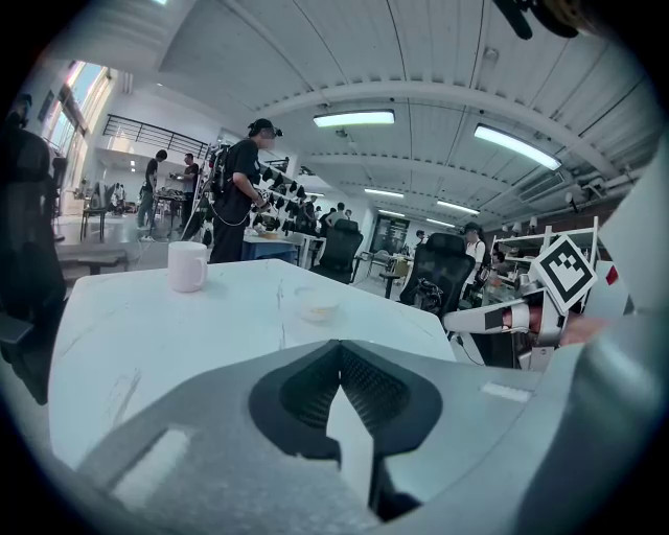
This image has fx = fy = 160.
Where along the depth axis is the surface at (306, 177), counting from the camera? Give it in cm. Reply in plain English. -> The surface at (306, 177) lies at roughly 534.4cm from the camera.
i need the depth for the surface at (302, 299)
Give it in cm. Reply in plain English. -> The estimated depth of the surface at (302, 299) from the camera is 29.8cm.
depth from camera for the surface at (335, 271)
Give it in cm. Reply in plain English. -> The surface at (335, 271) lies at roughly 207.9cm from the camera.
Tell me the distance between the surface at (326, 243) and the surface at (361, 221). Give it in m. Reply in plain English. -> As the crow flies, the surface at (326, 243) to the surface at (361, 221) is 3.424m.
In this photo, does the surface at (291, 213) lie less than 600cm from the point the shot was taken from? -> Yep
